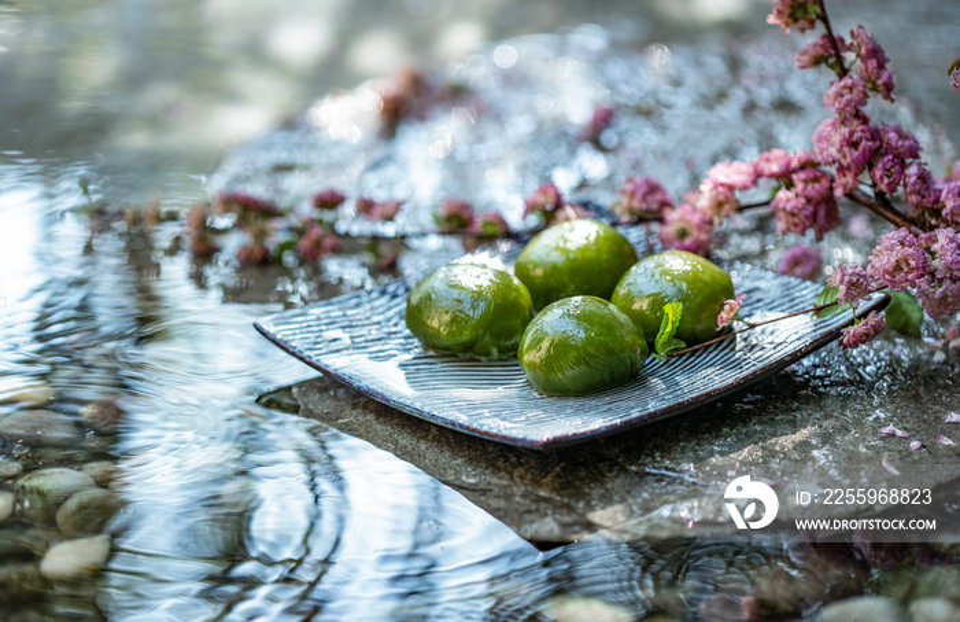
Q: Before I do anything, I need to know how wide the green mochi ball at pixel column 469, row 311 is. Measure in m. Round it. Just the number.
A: 0.05
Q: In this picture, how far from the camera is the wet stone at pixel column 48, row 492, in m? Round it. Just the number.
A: 0.43
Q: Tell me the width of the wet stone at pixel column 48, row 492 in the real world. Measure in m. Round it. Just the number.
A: 0.03
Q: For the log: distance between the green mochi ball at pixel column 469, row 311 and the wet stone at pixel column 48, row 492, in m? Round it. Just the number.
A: 0.17
